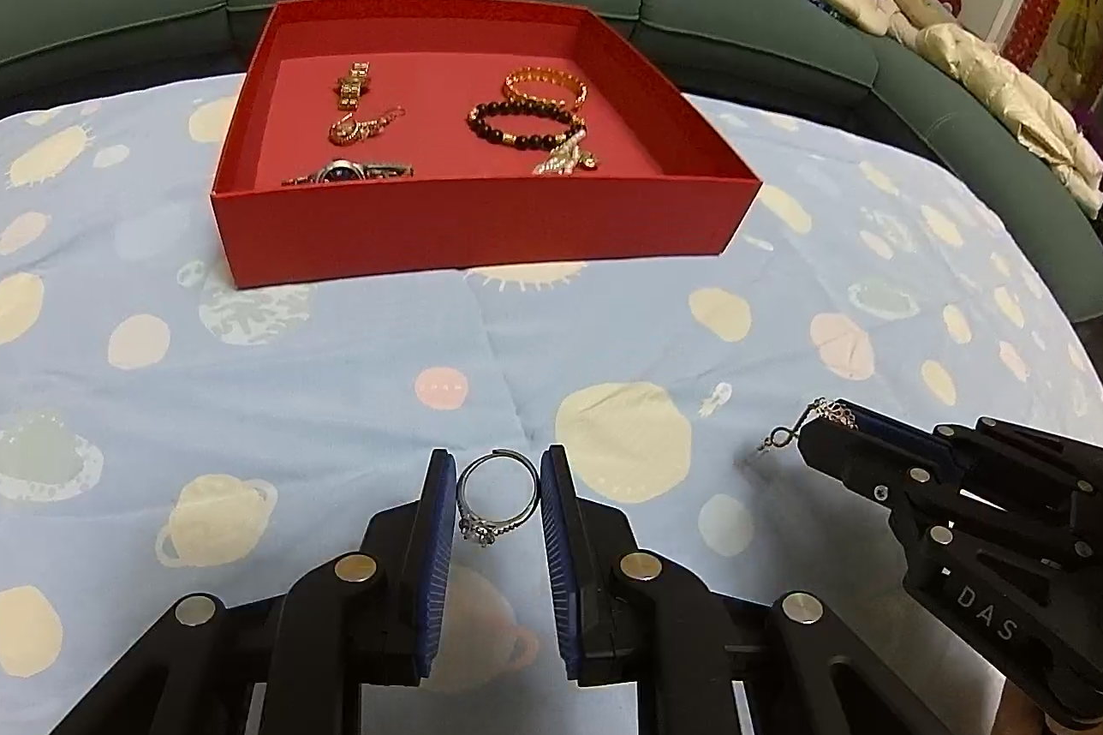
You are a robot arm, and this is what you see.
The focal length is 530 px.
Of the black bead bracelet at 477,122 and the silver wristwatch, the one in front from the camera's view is the silver wristwatch.
